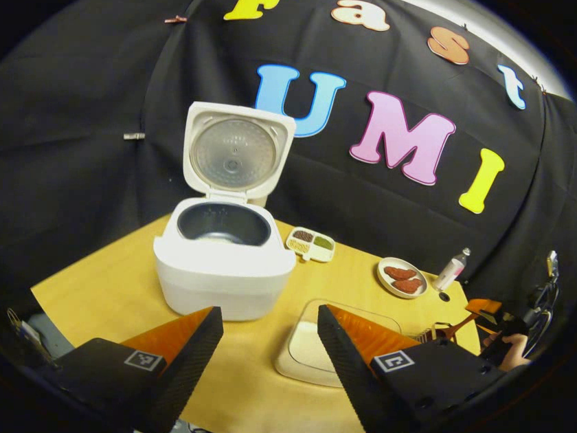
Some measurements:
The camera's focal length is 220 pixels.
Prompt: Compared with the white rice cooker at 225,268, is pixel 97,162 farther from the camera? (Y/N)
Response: Y

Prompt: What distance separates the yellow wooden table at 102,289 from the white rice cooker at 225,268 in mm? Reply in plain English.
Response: The straight-line distance between the yellow wooden table at 102,289 and the white rice cooker at 225,268 is 332 mm.

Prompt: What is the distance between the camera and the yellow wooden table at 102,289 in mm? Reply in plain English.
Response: The estimated depth of the yellow wooden table at 102,289 from the camera is 322 mm.

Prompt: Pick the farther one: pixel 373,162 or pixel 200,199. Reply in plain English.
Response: Comparing pixel 200,199 and pixel 373,162, the more distant object is pixel 373,162.

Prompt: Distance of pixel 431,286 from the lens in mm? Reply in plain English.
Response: Relative to the camera, pixel 431,286 sits at a depth of 652 mm.

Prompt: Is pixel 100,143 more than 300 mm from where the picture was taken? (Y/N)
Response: Y

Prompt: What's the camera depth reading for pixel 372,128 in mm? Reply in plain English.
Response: Pixel 372,128 has a depth from the camera of 674 mm.

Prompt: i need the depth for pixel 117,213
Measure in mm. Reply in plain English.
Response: The camera sees pixel 117,213 at a depth of 819 mm.

